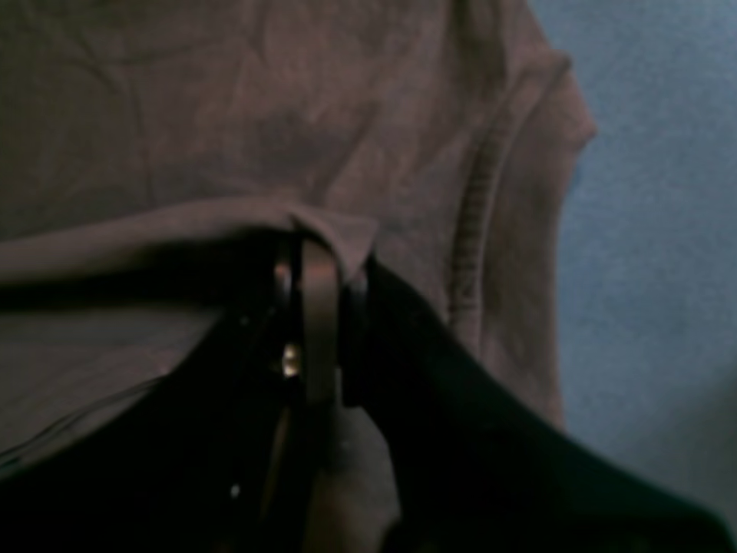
(1) Looking at this photo, what's the depth of the point at (660,100)?
Solution: About 13.1 centimetres.
(2) The point at (362,306) closer than the point at (606,77)? (yes/no)
Solution: Yes.
(3) Give the 3D distance separating the point at (362,306) and the point at (606,77).
Solution: About 10.8 centimetres.
(4) How far is the point at (477,257) from where the picture was taken?
Solution: About 11.8 centimetres.
(5) Need depth of the point at (720,107) from the camera.
Solution: About 12.9 centimetres.
